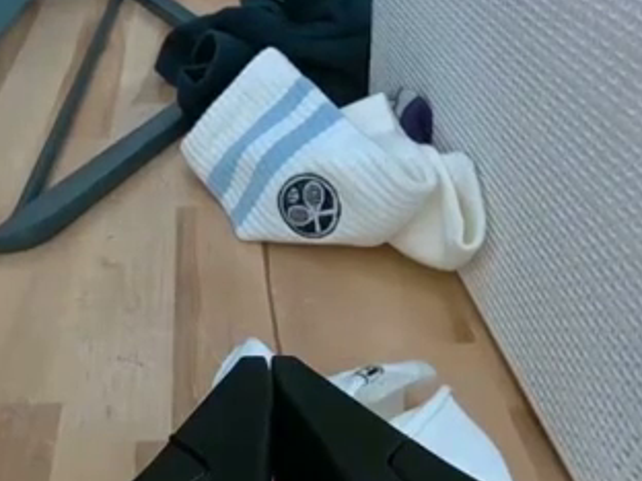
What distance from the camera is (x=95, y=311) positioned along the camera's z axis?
0.299 metres

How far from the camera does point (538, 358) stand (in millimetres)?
265

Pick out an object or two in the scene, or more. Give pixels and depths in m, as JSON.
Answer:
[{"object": "striped sock", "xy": [330, 173], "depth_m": 0.326}, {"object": "basket", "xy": [634, 200], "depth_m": 0.200}]

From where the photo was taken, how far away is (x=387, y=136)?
0.327 metres

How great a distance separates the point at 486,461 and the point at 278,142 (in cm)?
18.9

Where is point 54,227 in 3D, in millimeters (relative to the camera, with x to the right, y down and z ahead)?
(-142, -8, 341)

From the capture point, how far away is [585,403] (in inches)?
9.29

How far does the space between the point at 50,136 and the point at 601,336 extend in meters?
0.342

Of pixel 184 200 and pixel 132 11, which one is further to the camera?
pixel 132 11

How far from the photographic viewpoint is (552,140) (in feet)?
0.786

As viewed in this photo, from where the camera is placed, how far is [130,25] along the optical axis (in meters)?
0.585

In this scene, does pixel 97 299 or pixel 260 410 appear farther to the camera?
pixel 97 299

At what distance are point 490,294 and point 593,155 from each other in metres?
0.102

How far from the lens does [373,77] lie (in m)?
0.455

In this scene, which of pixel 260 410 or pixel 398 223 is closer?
pixel 260 410

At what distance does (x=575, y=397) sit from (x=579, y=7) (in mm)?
127

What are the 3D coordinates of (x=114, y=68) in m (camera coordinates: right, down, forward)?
(-0.162, -0.135, 0.512)

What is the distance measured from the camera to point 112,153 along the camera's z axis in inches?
15.45
